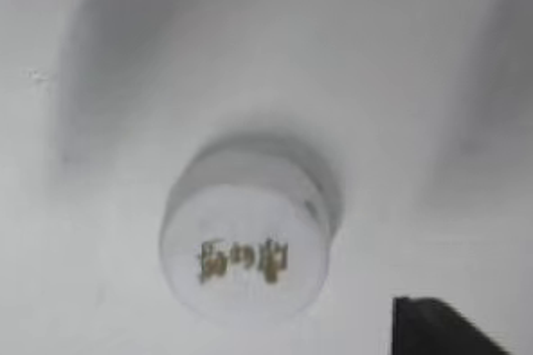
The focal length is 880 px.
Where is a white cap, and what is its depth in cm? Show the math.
Position in the image: (247, 235)
Edge pixels: (235, 324), (257, 152)
Apparent size = sqrt((257 - 235)**2 + (324 - 152)**2) = 173 px
Actual size ~ 2.9 cm
Depth = focal length * actual size / apparent size = 880 * 2.9 / 173 = 14.8 cm
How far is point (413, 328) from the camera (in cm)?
10.7
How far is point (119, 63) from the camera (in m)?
0.148
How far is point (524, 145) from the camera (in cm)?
14.4
